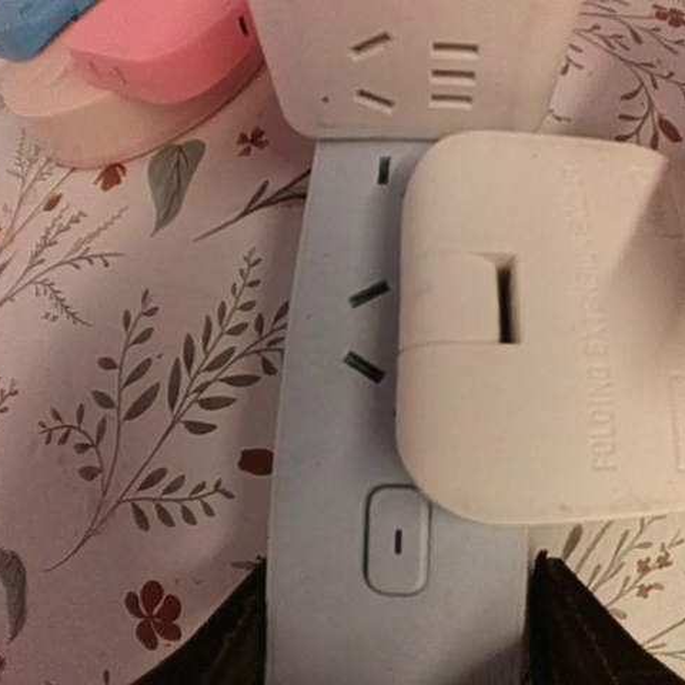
Question: Is the pale grey power strip within 0.07 meters of the gripper's fingertips in a straight line?
A) No
B) Yes
Answer: B)

Question: To get to the white adapter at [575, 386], what vertical direction in the photo does the pale grey power strip need to move in?
A) up
B) down
Answer: A)

Question: Which horizontal direction in the frame leads the white adapter to the pale grey power strip?
A) right
B) left
Answer: B)

